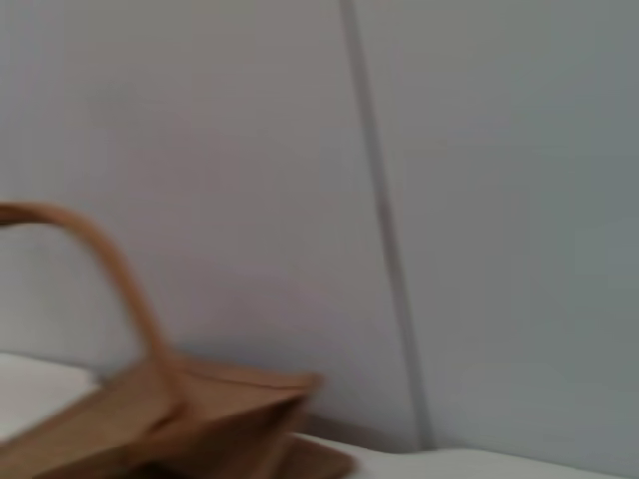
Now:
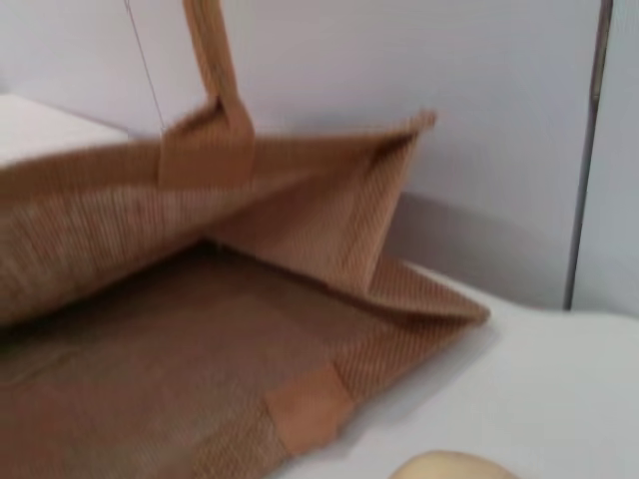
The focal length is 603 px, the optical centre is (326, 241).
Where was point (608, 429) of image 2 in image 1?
out of view
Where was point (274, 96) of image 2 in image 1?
[179, 308]
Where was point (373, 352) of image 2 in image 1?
out of view
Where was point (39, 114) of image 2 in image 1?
out of view
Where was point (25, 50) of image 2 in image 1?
out of view
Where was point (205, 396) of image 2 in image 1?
out of view
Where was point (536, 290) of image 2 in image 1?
[403, 444]
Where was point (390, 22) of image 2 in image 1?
[262, 243]
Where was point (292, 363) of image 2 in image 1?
out of view
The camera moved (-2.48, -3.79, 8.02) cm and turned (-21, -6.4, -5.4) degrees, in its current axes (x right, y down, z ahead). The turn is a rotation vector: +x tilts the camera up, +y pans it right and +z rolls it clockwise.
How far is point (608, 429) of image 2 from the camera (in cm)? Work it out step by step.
In image 1: out of view, so can't triangulate
Estimated depth ~ 23.1 cm
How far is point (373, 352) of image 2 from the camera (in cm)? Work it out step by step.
In image 1: out of view, so can't triangulate
Estimated depth ~ 26.8 cm
